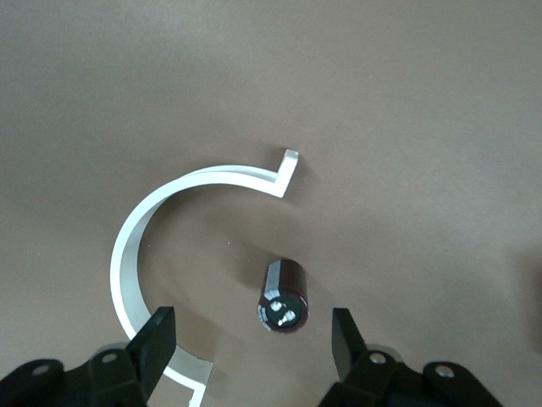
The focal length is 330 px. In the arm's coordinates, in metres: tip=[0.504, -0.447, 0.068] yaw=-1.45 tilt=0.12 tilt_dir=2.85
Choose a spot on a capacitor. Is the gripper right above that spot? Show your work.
Capacitor: pixel (283, 295)
Spot straight below the gripper: (257, 306)
Offset right in the image ≈ 0.015 m
Offset up in the image ≈ 0.007 m
Image right, in the arm's axes = (cos(yaw), sin(yaw)) = (cos(-1.45), sin(-1.45)) = (0.121, -0.993)
Image up, in the arm's axes = (-sin(yaw), cos(yaw)) = (0.993, 0.121)
Move = offset right × image right + offset up × image up = 0.015 × (0.121, -0.993) + 0.007 × (0.993, 0.121) = (0.009, -0.014) m
Target = tip + move = (0.504, -0.447) + (0.009, -0.014) = (0.513, -0.461) m
Distance to move = √(0.009² + (-0.014)²) = 0.017 m
Lined up (within 0.02 m)? 0.017 < 0.02, so yes
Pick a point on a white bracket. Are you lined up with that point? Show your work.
White bracket: pixel (126, 255)
Spot straight below the gripper: (257, 306)
Offset right in the image ≈ -0.090 m
Offset up in the image ≈ 0.020 m
Image right, in the arm's axes = (cos(yaw), sin(yaw)) = (cos(-1.45), sin(-1.45)) = (0.121, -0.993)
Image up, in the arm's axes = (-sin(yaw), cos(yaw)) = (0.993, 0.121)
Move = offset right × image right + offset up × image up = -0.090 × (0.121, -0.993) + 0.020 × (0.993, 0.121) = (0.009, 0.092) m
Target = tip + move = (0.504, -0.447) + (0.009, 0.092) = (0.513, -0.355) m
Distance to move = √(0.009² + 0.092²) = 0.092 m
Lined up (within 0.02 m)? 0.092 ≥ 0.02, so no
